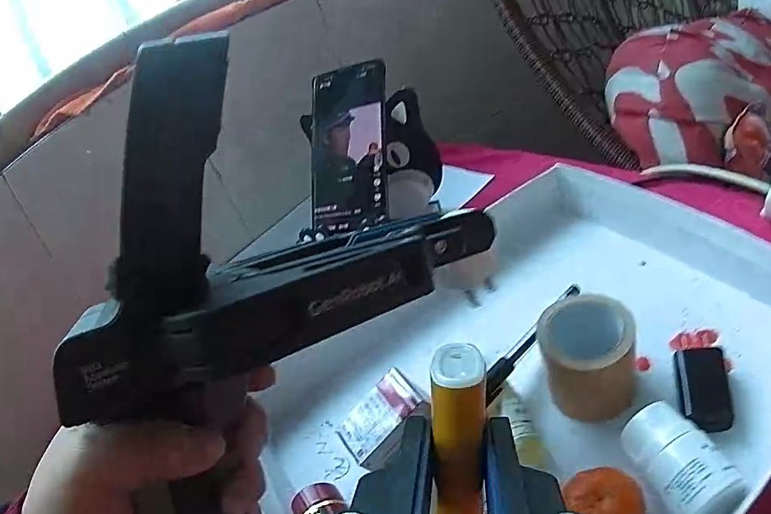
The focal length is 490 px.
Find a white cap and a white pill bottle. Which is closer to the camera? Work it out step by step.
White cap: pixel (459, 365), depth: about 10.6 cm
White pill bottle: pixel (685, 469), depth: about 18.1 cm
Comparison: 10.6 < 18.1
Closer to the camera: white cap
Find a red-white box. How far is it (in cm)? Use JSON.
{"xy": [382, 417], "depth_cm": 24.4}
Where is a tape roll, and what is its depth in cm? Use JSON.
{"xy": [587, 358], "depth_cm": 24.1}
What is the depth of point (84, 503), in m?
0.112
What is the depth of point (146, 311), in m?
0.115
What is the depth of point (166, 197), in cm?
11.5
